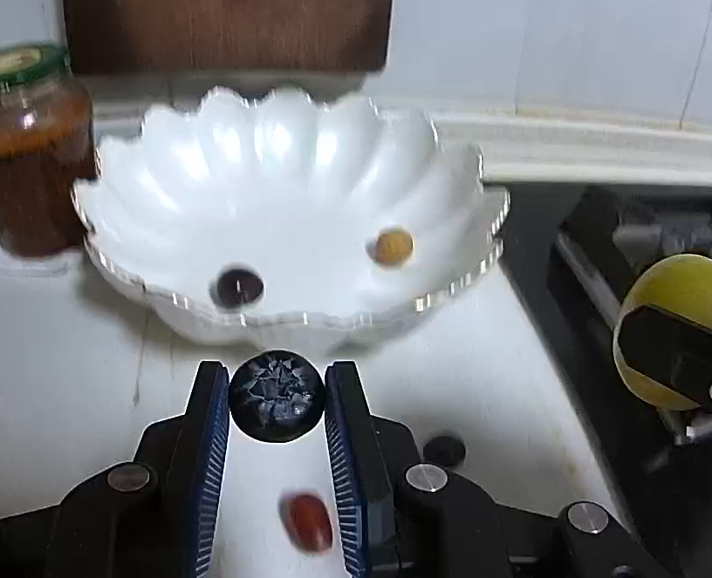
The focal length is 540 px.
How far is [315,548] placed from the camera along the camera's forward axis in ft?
0.74

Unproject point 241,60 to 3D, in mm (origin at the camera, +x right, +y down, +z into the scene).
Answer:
(-90, -185, 400)

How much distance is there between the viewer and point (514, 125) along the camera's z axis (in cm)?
51.1

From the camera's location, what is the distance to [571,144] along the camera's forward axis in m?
0.54

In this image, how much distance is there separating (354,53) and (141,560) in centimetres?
41.8

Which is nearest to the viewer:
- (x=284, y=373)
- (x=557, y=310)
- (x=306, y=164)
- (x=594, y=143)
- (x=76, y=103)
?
(x=284, y=373)

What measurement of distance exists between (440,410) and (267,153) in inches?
10.45

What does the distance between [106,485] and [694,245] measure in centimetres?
43.3

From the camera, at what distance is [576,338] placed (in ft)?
1.14

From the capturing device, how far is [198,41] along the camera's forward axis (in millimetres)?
382

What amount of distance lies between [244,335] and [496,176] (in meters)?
0.33

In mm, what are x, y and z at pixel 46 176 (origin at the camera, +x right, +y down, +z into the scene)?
(-203, -72, 307)

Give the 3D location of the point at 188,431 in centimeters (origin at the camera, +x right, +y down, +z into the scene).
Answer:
(-2.9, 2.5, 8.9)

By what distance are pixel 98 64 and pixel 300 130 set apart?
7.24 inches

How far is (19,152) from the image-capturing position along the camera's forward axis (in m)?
0.28

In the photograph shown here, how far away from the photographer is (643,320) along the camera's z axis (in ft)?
0.44

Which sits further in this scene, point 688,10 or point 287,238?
point 688,10

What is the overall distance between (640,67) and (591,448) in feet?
1.43

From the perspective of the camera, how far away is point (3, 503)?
0.21 metres

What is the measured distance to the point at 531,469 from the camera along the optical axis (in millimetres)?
273

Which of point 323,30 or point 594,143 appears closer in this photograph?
point 323,30

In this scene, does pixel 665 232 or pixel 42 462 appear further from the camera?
pixel 665 232

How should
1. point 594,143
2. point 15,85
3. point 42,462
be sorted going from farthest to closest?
point 594,143 → point 15,85 → point 42,462
